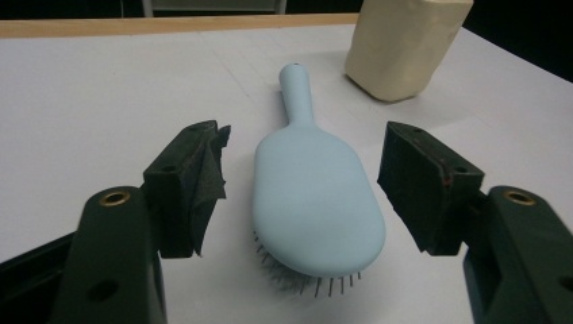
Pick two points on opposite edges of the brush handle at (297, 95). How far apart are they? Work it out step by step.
Physical size ~ 2.4 cm
Edge pixels: (283, 97), (310, 94)
Apparent size = sqrt((310 - 283)**2 + (97 - 94)**2) = 27 px
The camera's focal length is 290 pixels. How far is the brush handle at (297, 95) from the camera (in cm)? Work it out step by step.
Depth = focal length * physical size / apparent size = 290 * 2.4 / 27 = 25.8 cm
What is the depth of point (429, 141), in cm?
9.5
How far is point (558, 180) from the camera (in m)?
0.282
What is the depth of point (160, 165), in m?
0.079
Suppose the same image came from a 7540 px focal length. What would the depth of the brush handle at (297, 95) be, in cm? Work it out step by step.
Depth = focal length * physical size / apparent size = 7540 * 2.4 / 27 = 670.2 cm
